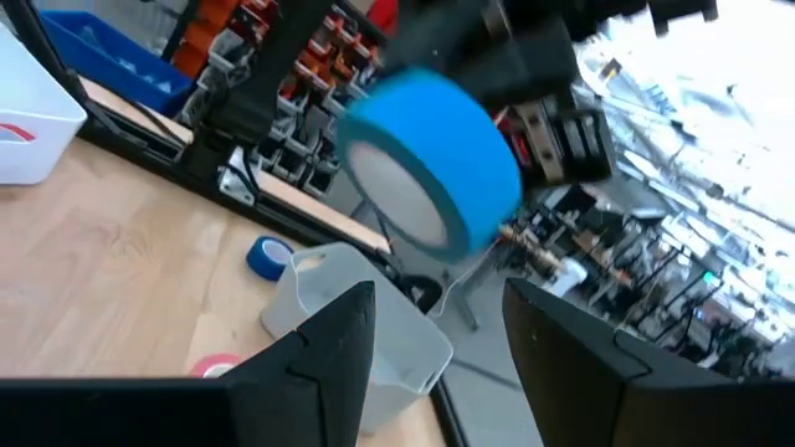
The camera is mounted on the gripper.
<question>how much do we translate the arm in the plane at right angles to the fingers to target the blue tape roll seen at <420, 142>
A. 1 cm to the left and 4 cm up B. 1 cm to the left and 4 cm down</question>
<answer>A. 1 cm to the left and 4 cm up</answer>
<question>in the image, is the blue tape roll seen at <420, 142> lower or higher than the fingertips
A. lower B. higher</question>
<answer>B. higher</answer>
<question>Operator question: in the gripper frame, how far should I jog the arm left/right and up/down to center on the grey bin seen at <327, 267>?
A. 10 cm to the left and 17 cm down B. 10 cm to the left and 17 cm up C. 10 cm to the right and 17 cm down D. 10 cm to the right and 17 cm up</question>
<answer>A. 10 cm to the left and 17 cm down</answer>
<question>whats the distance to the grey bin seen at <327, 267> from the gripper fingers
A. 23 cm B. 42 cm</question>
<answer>B. 42 cm</answer>
